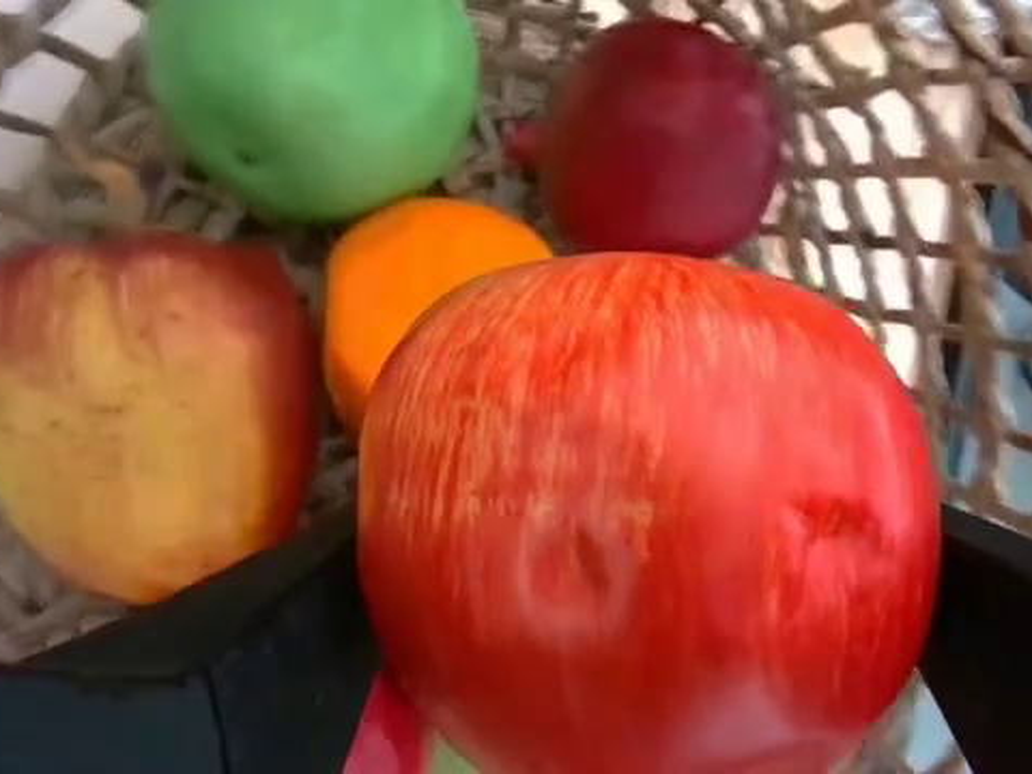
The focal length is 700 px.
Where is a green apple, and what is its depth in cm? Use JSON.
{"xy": [308, 97], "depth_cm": 16.2}
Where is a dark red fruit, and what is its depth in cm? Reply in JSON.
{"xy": [665, 140], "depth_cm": 20.4}
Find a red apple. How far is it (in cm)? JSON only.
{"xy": [641, 517], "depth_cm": 6.8}
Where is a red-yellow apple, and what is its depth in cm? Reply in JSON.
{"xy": [125, 407], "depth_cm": 13.7}
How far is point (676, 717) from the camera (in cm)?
6.9
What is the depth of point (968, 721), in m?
0.084
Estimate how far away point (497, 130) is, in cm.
25.8
